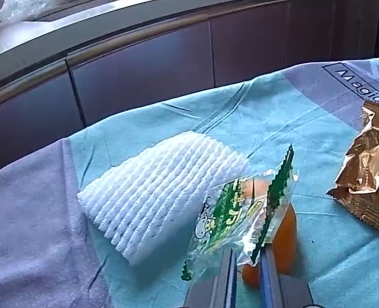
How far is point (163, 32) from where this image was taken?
59.2 centimetres

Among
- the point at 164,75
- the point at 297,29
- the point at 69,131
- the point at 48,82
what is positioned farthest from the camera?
the point at 297,29

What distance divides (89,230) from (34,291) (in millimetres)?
60

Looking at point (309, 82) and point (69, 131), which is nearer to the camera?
point (309, 82)

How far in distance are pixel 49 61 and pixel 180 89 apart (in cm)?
29.8

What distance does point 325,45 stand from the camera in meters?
1.069

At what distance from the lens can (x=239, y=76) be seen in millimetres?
792

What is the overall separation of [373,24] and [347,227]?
4.692 feet

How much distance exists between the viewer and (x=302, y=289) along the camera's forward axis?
3.45 inches

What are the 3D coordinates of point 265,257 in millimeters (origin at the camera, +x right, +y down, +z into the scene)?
(27, 37, 106)

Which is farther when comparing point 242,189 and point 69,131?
point 69,131

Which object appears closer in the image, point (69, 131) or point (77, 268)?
point (77, 268)

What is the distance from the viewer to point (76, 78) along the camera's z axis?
0.510 meters

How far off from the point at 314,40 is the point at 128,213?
3.389ft

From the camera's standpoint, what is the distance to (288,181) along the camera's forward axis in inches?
5.35

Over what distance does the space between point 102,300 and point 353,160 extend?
19.3 cm

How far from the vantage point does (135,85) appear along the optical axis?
59.5 centimetres

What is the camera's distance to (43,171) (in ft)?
0.887

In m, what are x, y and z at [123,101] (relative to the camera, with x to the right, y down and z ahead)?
(-0.129, -0.100, 0.589)

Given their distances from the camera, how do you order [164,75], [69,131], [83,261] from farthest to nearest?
1. [164,75]
2. [69,131]
3. [83,261]

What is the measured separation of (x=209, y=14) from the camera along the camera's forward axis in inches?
25.76

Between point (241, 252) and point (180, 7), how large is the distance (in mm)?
583

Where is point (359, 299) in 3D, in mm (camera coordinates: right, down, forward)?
(92, 81, 141)
